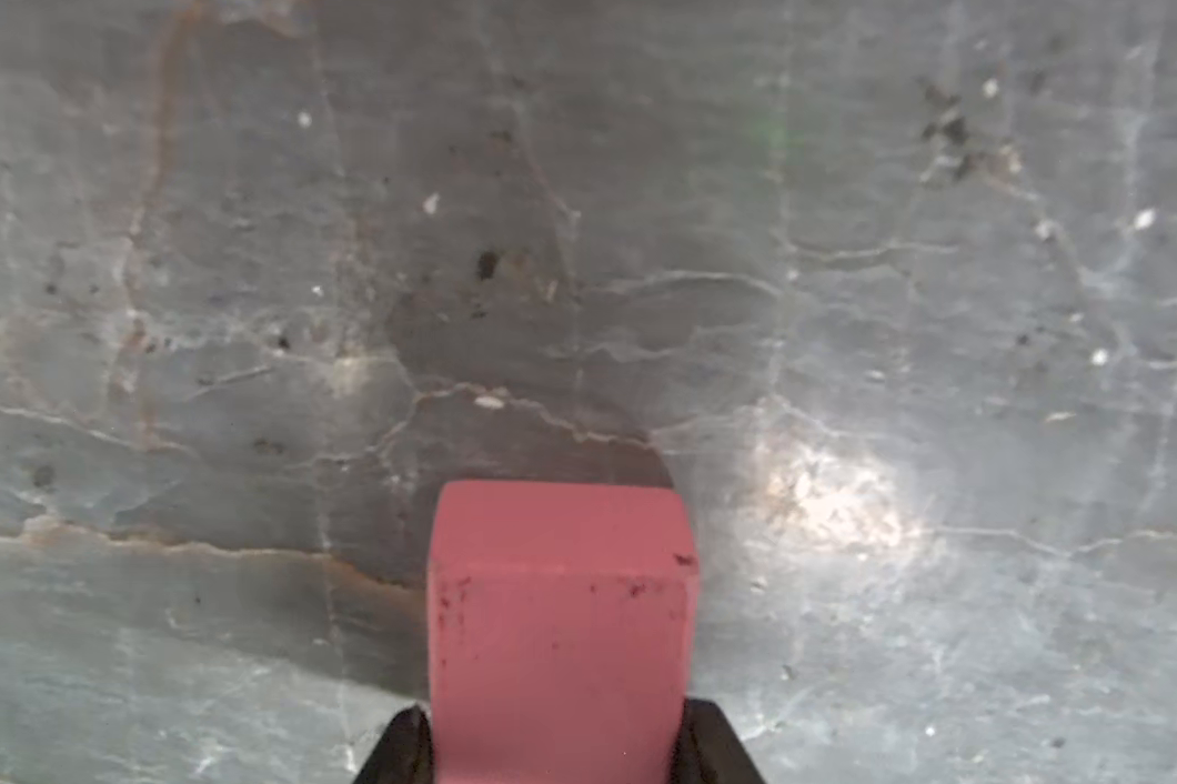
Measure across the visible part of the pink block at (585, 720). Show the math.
Real size ≈ 2.7 cm
Edge pixels: (432, 715), (678, 724)
Apparent size = √((678 − 432)² + (724 − 715)²) = 246 px
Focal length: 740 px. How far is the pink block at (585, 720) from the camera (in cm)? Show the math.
Depth = focal length × real size / apparent size = 740 × 2.7 / 246 = 8.1 cm
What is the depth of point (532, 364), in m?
0.085
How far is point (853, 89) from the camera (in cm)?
7.4
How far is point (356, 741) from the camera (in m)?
0.107
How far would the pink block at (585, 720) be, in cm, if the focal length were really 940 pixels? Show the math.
Depth = focal length × real size / apparent size = 940 × 2.7 / 246 = 10.3 cm
